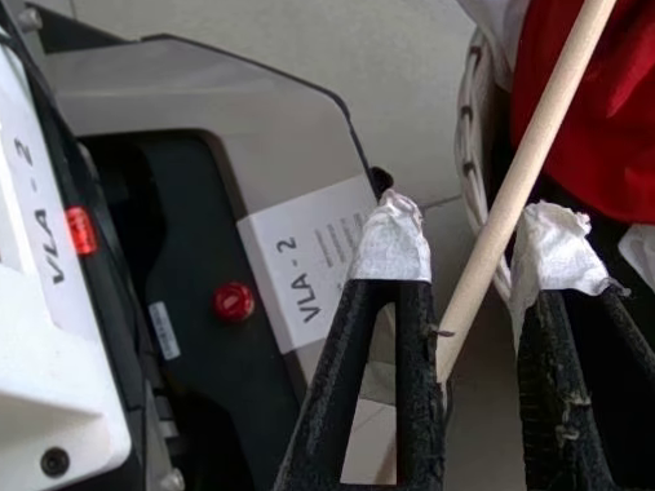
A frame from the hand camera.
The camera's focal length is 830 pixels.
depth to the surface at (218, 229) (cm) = 61.0
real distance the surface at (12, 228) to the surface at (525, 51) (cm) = 33.6
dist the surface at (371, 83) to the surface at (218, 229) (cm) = 34.9
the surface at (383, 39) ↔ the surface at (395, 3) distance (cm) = 4.5
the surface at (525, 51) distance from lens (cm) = 51.7
